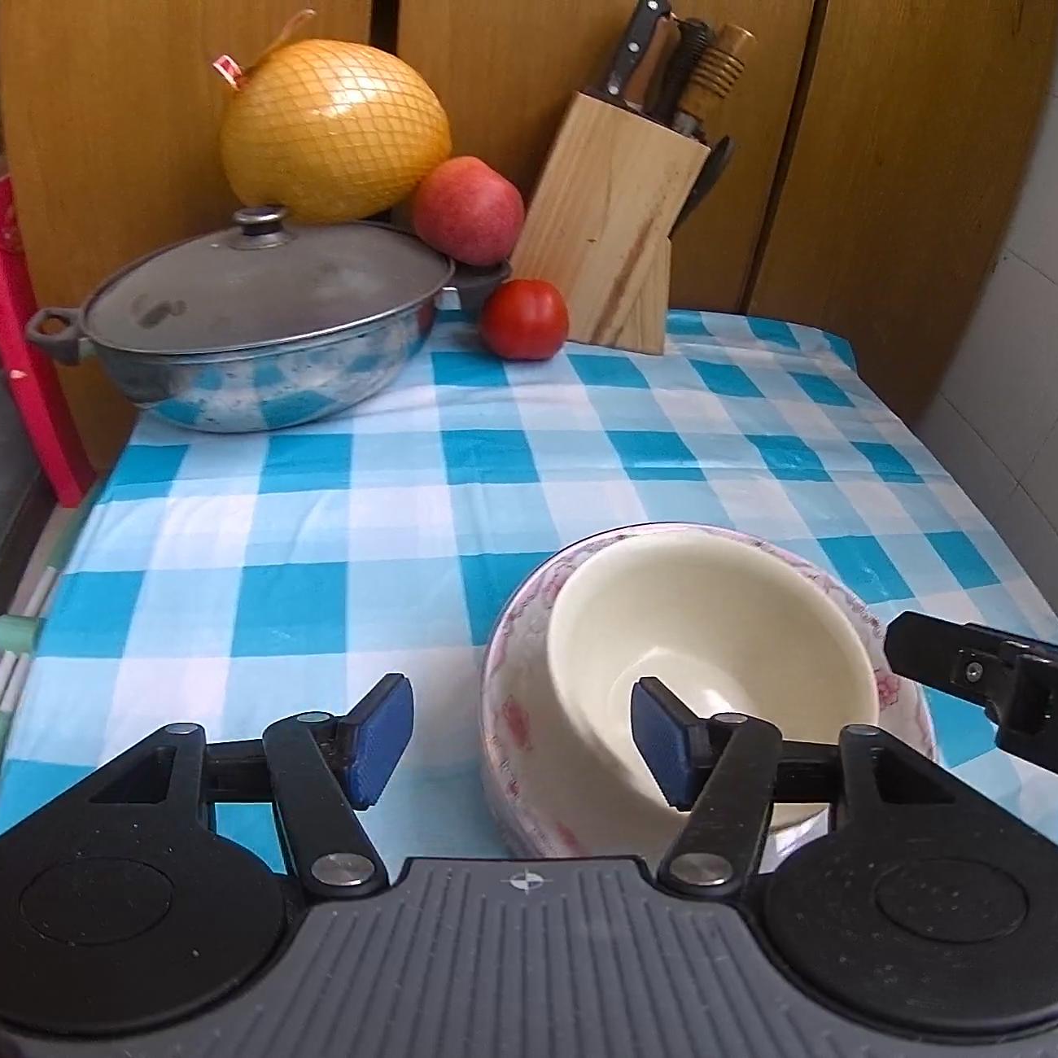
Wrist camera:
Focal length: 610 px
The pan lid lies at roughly 32 cm from the camera.
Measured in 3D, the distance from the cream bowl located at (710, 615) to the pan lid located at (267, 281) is 31 cm.
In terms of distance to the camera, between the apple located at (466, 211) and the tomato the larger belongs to the tomato.
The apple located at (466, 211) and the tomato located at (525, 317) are 9 cm apart.
